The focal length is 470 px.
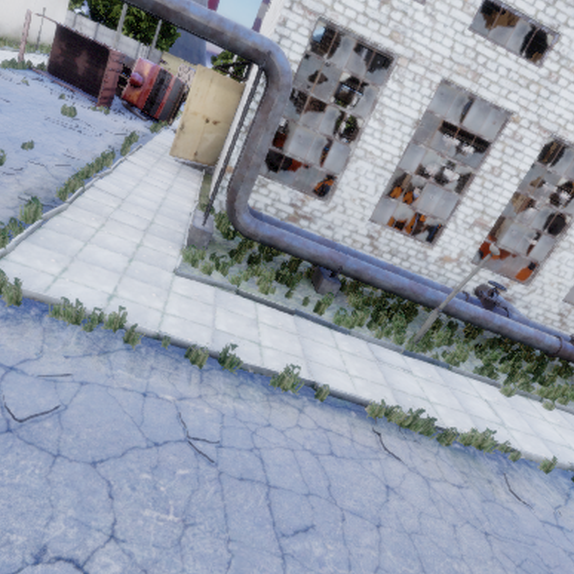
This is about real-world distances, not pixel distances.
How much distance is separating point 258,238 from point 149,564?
9.41 metres

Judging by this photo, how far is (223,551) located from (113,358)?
3.35 metres

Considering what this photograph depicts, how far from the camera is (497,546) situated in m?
6.98

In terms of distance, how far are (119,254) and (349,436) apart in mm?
6286

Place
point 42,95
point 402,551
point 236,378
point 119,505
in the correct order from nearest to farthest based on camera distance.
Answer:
point 119,505, point 402,551, point 236,378, point 42,95

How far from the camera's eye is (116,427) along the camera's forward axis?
18.9 ft

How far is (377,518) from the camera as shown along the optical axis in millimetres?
6393

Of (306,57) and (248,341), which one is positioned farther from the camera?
(306,57)

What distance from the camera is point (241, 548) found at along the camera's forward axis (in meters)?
5.02

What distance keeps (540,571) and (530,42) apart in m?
25.5

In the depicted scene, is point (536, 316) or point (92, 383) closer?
point (92, 383)

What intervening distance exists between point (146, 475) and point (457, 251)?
1600 cm

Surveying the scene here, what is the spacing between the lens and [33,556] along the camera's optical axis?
13.0ft

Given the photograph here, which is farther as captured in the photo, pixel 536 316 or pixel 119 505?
pixel 536 316

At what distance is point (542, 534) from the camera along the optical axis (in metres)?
7.75

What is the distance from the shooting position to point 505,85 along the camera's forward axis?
1648 centimetres

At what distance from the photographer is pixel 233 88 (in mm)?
21119

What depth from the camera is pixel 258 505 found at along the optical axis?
223 inches

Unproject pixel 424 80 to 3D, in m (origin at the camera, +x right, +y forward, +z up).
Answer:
(4.43, 16.11, 6.68)

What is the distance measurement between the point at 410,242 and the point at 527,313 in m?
6.18

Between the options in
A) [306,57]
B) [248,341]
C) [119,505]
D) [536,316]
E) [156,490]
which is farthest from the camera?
[306,57]

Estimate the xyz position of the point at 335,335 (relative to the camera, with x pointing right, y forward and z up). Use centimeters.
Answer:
(114, 1152, -121)

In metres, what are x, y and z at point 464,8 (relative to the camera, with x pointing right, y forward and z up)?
(5.43, 15.43, 8.57)
